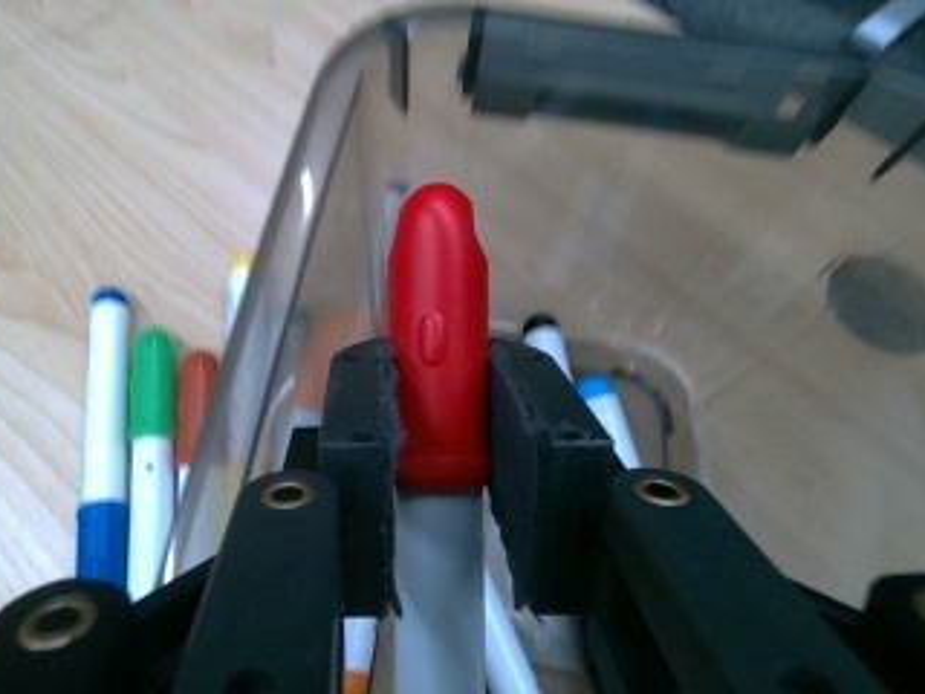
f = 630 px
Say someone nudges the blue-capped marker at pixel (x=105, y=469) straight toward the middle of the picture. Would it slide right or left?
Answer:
Right.
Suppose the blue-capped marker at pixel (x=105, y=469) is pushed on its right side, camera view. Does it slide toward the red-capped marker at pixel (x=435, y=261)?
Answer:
No.
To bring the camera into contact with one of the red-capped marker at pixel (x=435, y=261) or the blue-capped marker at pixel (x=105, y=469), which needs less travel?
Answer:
The red-capped marker.
